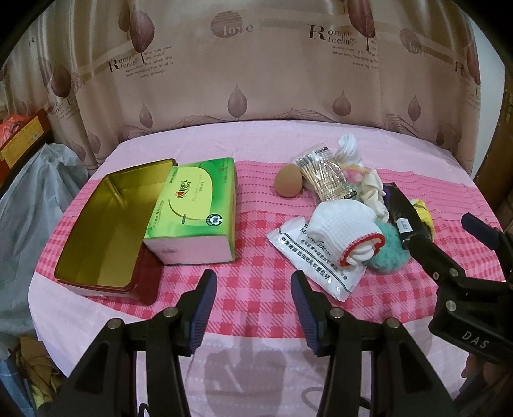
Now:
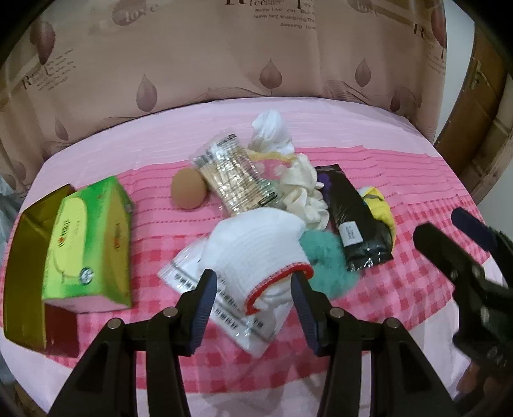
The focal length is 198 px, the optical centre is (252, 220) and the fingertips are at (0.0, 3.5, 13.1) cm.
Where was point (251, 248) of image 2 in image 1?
[347, 220]
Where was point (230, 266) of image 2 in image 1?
[332, 230]
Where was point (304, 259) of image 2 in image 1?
[380, 232]
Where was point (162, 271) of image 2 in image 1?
[268, 235]
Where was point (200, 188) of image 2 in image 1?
[299, 182]
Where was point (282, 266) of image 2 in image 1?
[369, 232]
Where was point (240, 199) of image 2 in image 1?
[331, 193]
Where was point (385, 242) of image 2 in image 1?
[427, 236]
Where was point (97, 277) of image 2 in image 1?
[225, 222]
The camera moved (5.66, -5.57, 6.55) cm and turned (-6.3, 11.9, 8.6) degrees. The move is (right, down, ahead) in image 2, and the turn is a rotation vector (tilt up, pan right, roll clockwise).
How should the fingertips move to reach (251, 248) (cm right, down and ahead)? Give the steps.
Same point in image 1: (347, 220)
Lens distortion: small
Corrected for the turn = (347, 220) rotated by (6.3, -11.9, -8.6) degrees = (299, 189)
Parallax in y = 189 - 248 = -59 px
Pixels from centre = 189 - 220 = -31 px
Depth = (focal length * move down - pixels from centre * move ahead) / parallax = (198 * (-5.57) - (-31) * 6.55) / (-59) = (-1102.86 - (-203.05)) / (-59) = -899.81 / (-59) = 15.3 cm
Right of the camera = (x - centre x) * depth / focal length = (251 - 252) * 15.3 / 198 = -0.1 cm
Down from the camera = (y - centre y) * depth / focal length = (248 - 220) * 15.3 / 198 = 2.2 cm
Offset = (right, down, depth) - fingertips = (-0.1, 2.2, 15.3) - (0.0, 3.5, 13.1) = (-0.1, -1.3, 2.2) cm
Between the fingers? no
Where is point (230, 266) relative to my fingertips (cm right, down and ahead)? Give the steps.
Same point in image 1: (332, 230)
Lens distortion: small
Corrected for the turn = (332, 230) rotated by (6.3, -11.9, -8.6) degrees = (287, 200)
Parallax in y = 200 - 266 = -66 px
Pixels from centre = 200 - 220 = -20 px
Depth = (focal length * move down - pixels from centre * move ahead) / parallax = (198 * (-5.57) - (-20) * 6.55) / (-66) = (-1102.86 - (-131)) / (-66) = -971.86 / (-66) = 14.7 cm
Right of the camera = (x - centre x) * depth / focal length = (230 - 252) * 14.7 / 198 = -1.6 cm
Down from the camera = (y - centre y) * depth / focal length = (266 - 220) * 14.7 / 198 = 3.4 cm
Offset = (right, down, depth) - fingertips = (-1.6, 3.4, 14.7) - (0.0, 3.5, 13.1) = (-1.6, -0.1, 1.6) cm
Between the fingers? no
